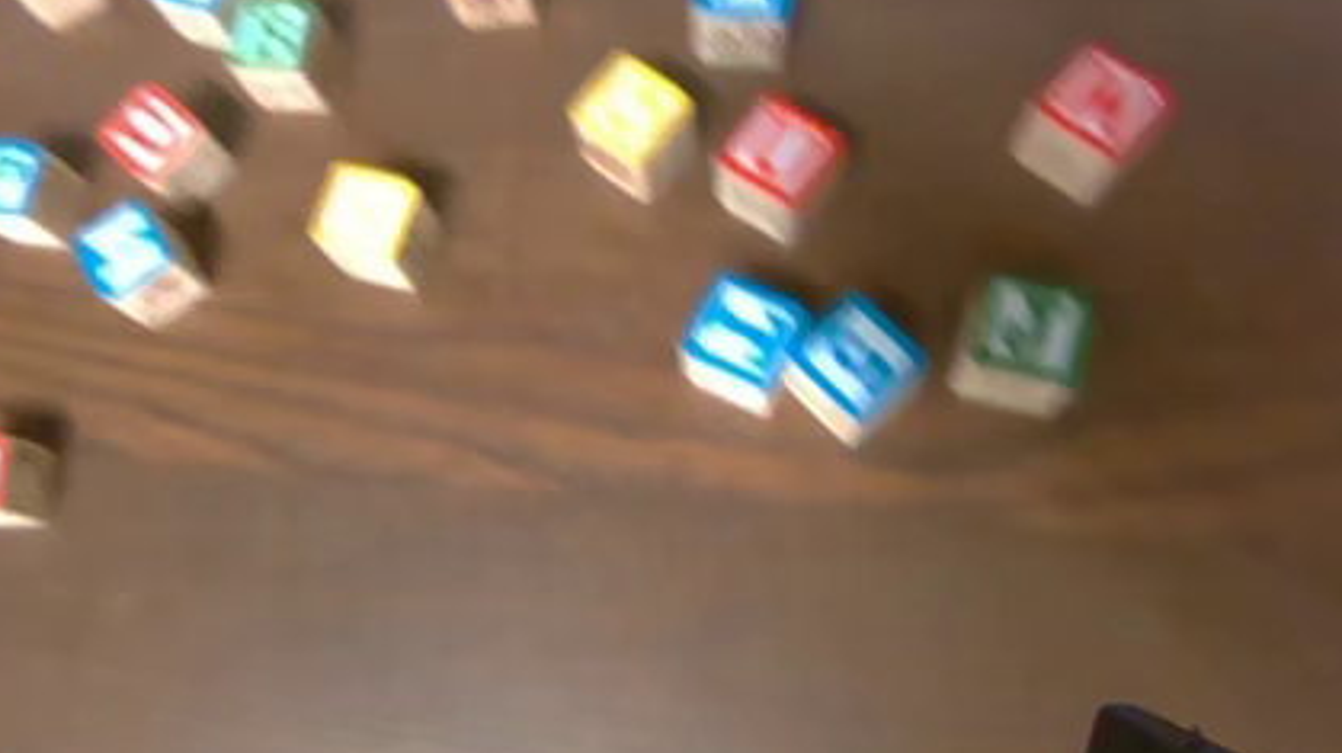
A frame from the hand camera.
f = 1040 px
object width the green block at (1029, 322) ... 3.2 cm
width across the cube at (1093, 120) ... 3.4 cm
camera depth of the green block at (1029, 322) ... 30.9 cm
